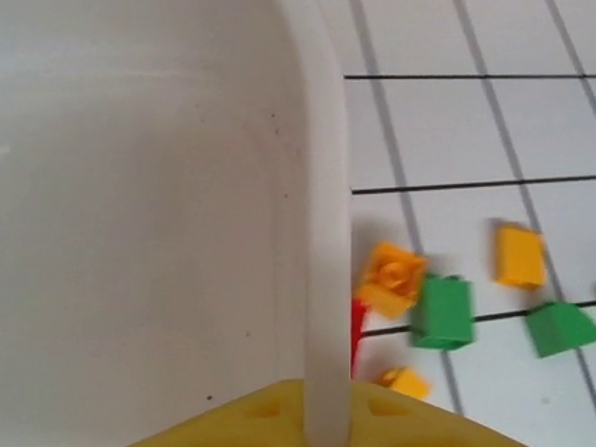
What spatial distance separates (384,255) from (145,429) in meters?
0.216

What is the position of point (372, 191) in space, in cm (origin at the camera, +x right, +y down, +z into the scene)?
(5.4, -2.3, 40.7)

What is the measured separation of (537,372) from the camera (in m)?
0.377

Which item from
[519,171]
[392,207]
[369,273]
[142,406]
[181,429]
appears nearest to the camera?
[181,429]

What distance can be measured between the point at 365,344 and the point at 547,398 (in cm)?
12.7

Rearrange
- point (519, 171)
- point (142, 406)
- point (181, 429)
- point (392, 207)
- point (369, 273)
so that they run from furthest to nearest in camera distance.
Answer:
point (519, 171) > point (392, 207) > point (369, 273) > point (142, 406) > point (181, 429)

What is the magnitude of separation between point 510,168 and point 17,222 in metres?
0.370

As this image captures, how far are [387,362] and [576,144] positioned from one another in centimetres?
25.4

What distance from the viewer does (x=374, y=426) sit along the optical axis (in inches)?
2.94

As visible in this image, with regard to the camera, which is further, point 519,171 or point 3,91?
point 519,171

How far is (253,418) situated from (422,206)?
34.8 cm

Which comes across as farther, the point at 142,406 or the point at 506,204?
the point at 506,204

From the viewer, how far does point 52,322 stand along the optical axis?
163mm

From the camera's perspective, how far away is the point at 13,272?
0.165m

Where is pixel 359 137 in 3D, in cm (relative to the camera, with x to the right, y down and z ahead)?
(4.6, -6.5, 42.3)

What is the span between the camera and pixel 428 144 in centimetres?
43.3

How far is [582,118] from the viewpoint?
474 mm

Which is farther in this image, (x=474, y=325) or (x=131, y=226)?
(x=474, y=325)

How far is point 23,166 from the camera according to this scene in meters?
0.170

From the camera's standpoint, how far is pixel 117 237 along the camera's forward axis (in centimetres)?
16.7

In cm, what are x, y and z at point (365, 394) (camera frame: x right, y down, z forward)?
(1.0, 2.5, 8.5)

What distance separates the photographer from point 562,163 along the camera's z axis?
451mm

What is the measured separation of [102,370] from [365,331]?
0.226 m
